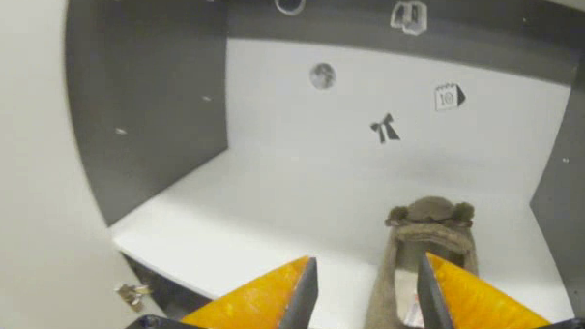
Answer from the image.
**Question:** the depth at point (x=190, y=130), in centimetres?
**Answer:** It's 42.5 centimeters away.

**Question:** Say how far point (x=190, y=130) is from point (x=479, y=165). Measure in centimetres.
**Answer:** About 40.7 centimeters.

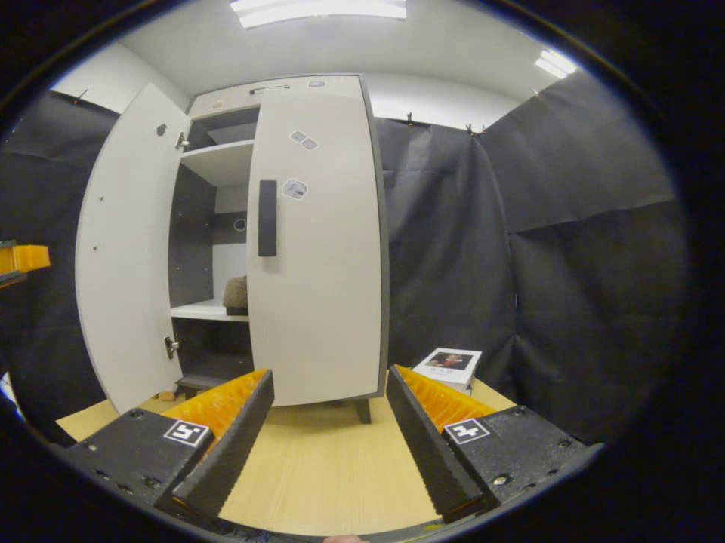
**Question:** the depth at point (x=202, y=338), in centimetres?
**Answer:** It's 56.1 centimeters away.

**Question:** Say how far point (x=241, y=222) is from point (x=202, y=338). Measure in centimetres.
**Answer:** About 44.2 centimeters.

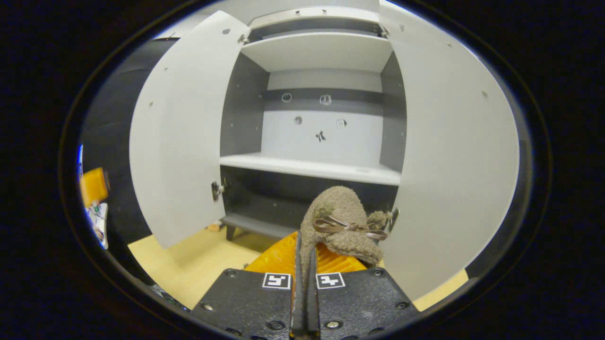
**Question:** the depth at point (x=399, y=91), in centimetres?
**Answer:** It's 27.7 centimeters away.

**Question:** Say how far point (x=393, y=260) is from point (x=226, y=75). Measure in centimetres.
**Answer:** About 66.7 centimeters.

